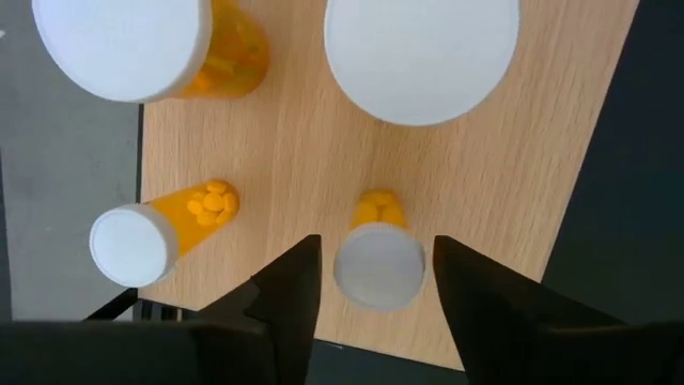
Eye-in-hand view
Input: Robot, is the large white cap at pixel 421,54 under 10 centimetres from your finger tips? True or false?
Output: true
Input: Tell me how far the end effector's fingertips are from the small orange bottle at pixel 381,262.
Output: approximately 8 millimetres
